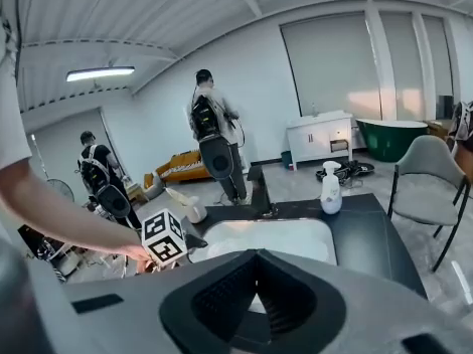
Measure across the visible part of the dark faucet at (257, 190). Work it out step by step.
Real size: about 19.5 cm
Edge pixels: (250, 167), (266, 217)
Size in pixels = sqrt((266 - 250)^2 + (217 - 167)^2) = 52 px
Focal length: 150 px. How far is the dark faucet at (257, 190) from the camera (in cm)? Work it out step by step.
Depth = focal length * real size / size in pixels = 150 * 19.5 / 52 = 56.2 cm
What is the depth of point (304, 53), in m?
2.219
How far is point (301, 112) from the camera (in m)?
2.690
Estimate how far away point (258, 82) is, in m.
2.629
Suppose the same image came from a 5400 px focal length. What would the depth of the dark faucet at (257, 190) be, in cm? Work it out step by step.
Depth = focal length * real size / size in pixels = 5400 * 19.5 / 52 = 2025.0 cm
